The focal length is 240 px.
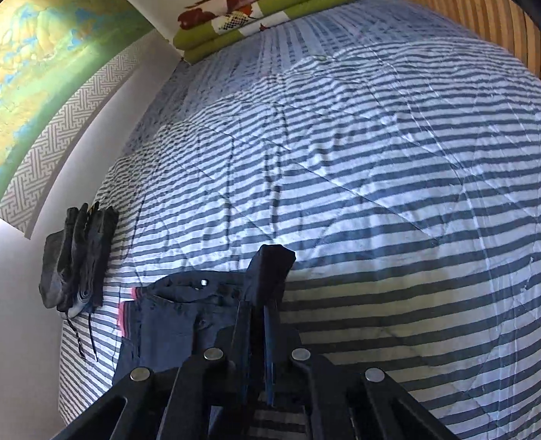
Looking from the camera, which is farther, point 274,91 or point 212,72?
point 212,72

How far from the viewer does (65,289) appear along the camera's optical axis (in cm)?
35.6

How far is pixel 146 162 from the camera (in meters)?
0.60

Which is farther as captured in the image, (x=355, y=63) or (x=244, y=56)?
(x=244, y=56)

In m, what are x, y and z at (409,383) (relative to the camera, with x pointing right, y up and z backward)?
(0.124, -0.135, -0.146)

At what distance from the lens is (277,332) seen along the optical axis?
3.44 inches

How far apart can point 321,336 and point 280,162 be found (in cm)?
23.5

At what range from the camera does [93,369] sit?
1.088 ft

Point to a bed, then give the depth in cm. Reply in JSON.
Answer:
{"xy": [390, 171], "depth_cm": 25.0}

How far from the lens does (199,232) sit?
0.35 metres

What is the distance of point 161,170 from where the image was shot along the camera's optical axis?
0.52 metres

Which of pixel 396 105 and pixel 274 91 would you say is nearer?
pixel 396 105

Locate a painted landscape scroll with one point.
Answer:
(13, 82)

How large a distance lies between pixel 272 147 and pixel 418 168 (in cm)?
21.4

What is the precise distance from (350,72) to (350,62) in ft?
0.15

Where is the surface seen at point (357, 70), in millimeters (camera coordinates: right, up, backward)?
(169, 292, -377)

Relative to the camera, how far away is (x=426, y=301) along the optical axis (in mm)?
174

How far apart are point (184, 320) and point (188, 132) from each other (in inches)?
18.04

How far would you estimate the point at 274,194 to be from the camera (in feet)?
1.02
